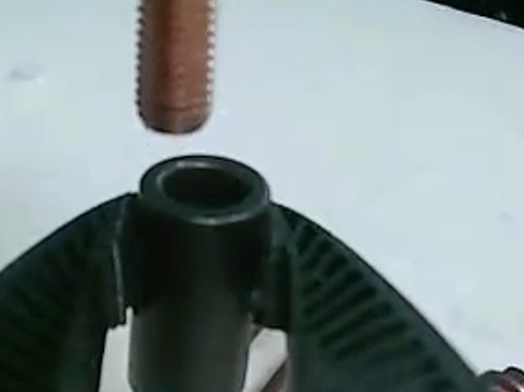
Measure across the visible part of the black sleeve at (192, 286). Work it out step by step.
Real size: about 1.9 cm
Endpoints: (137, 273), (258, 303)
Size in the image = sqrt((258 - 137)^2 + (303 - 273)^2) = 125 px
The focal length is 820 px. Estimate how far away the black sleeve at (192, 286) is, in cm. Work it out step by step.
Depth = focal length * real size / size in the image = 820 * 1.9 / 125 = 12.5 cm
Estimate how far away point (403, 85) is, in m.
0.445
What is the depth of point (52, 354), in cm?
9.4
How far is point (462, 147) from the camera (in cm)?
39.6
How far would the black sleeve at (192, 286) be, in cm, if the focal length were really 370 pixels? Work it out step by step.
Depth = focal length * real size / size in the image = 370 * 1.9 / 125 = 5.6 cm
